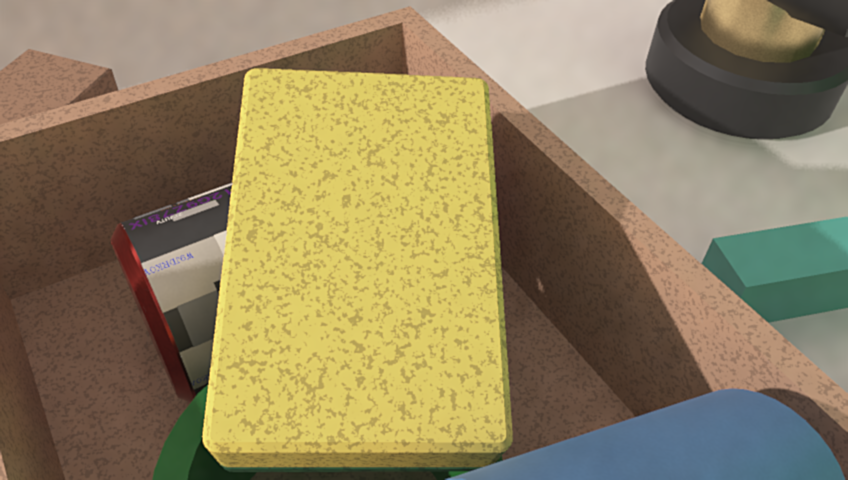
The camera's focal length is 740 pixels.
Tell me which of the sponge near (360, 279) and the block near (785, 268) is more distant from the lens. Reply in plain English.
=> The block is further away.
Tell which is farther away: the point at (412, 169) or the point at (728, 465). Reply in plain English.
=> I think the point at (412, 169).
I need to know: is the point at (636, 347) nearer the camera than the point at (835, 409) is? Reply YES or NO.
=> NO
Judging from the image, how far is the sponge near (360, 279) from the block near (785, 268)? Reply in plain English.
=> approx 182 mm
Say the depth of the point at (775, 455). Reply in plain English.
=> The camera is 166 mm from the point at (775, 455).
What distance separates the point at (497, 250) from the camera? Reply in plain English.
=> It's about 202 mm away.
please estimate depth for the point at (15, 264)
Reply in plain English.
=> Its depth is about 287 mm.
